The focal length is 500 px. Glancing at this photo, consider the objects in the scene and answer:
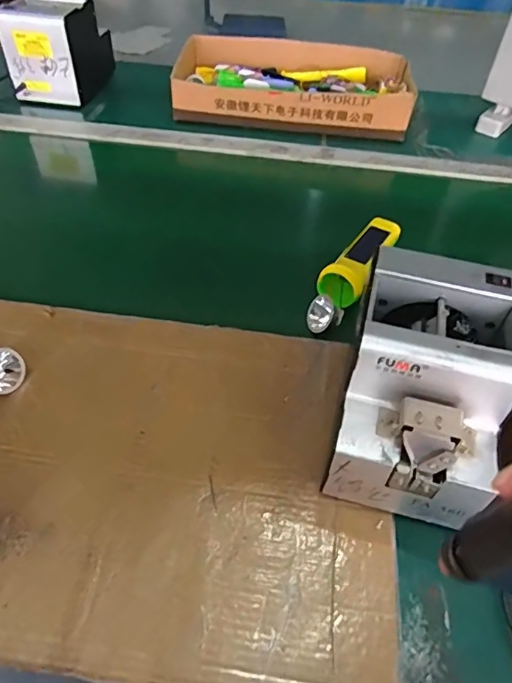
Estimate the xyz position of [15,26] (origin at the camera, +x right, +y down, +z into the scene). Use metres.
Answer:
(-0.392, -0.512, 0.820)

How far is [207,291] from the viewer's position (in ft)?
4.510

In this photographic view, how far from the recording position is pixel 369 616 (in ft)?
1.241

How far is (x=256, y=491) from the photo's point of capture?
44.2cm

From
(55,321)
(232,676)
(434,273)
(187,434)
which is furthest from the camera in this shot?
(55,321)

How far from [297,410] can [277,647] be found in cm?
20.5

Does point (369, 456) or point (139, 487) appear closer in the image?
point (369, 456)

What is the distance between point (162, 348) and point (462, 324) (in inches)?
11.98

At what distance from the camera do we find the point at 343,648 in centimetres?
36.5

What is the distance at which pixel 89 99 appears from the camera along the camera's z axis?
0.902 meters

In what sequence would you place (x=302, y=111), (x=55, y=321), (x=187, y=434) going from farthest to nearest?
(x=302, y=111), (x=55, y=321), (x=187, y=434)

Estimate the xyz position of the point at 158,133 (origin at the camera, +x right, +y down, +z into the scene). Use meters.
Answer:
(-0.164, -0.352, 0.850)

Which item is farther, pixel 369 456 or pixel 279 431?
pixel 279 431

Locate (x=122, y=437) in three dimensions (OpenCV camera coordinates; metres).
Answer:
(-0.126, 0.090, 0.472)

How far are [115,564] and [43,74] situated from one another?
0.838 meters

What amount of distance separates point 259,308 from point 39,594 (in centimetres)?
102.5

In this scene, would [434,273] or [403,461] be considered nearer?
[403,461]

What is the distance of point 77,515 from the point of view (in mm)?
425

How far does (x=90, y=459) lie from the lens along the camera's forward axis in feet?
1.509

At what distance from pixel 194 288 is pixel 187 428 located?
95.3cm

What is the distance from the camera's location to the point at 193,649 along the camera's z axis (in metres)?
0.361

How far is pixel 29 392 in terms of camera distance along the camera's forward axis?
50.1 centimetres

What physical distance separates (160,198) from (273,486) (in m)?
0.926
